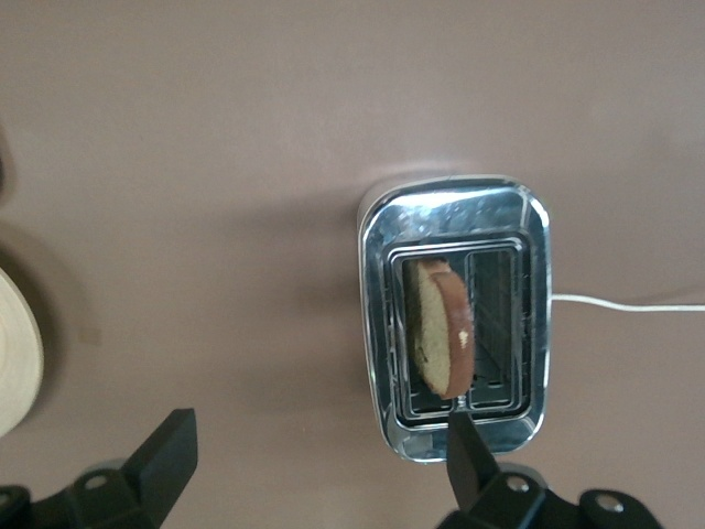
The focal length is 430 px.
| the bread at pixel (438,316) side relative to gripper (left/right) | right |
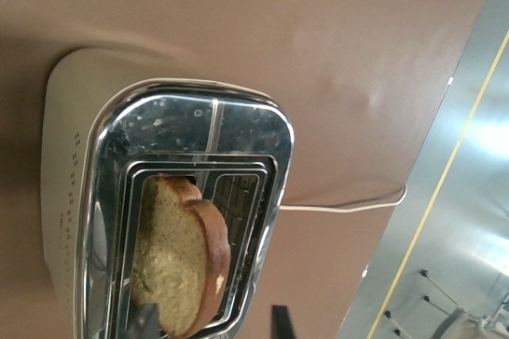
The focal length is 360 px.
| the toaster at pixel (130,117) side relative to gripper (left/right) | left |
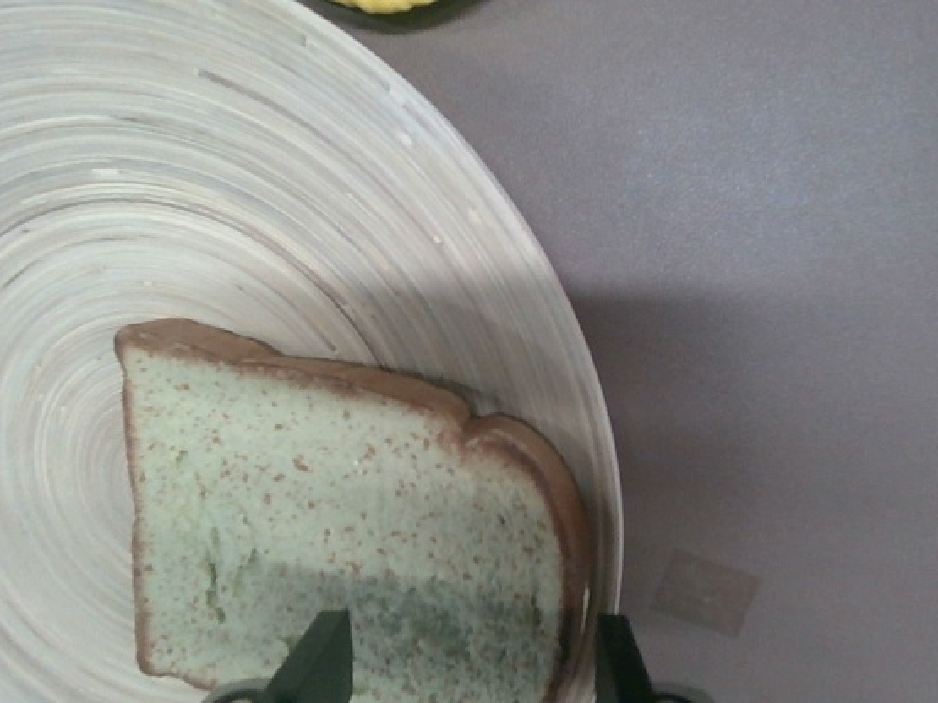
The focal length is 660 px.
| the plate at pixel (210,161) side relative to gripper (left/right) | left |
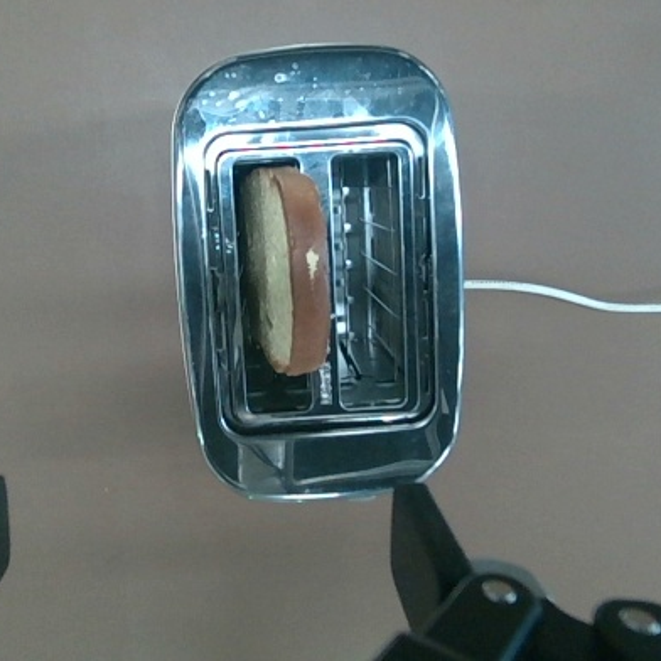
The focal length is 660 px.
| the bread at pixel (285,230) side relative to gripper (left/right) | right |
